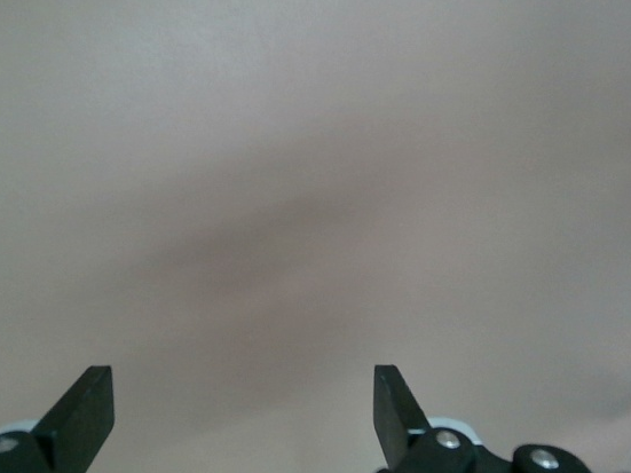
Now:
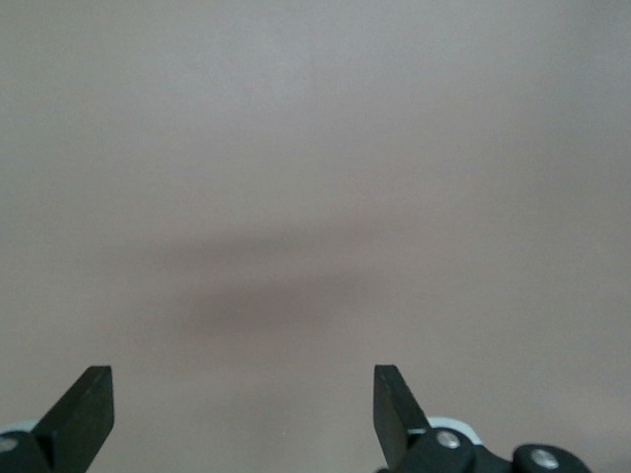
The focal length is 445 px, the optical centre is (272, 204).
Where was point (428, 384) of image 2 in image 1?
[456, 361]
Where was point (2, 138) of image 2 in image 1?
out of view
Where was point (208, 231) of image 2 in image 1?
[199, 269]
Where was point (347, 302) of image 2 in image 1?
[359, 304]
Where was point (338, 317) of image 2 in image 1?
[353, 321]
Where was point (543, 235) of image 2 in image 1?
[545, 190]
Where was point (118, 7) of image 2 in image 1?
[34, 50]
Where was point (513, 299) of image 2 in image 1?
[525, 260]
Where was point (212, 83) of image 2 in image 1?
[163, 112]
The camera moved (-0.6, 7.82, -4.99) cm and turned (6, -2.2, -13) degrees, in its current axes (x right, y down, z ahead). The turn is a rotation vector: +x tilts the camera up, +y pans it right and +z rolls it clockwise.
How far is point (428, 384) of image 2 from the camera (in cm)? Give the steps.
Same point in image 1: (456, 361)
Lens distortion: small
Without the rotation = (456, 361) rotated by (-6, 2.2, 13) degrees = (437, 461)
Disparity in y = 461 - 384 = 77 px
Pixels from centre = 461 - 204 = 257 px
Depth = (focal length * move down - pixels from centre * move ahead) / disparity = (445 * 7.82 - 257 * (-4.99)) / 77 = (3479.9 - (-1282.43)) / 77 = 4762.33 / 77 = 61.8 cm
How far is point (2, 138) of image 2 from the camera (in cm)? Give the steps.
Same point in image 1: out of view, so can't triangulate
Depth by eye ≈ 55.6 cm
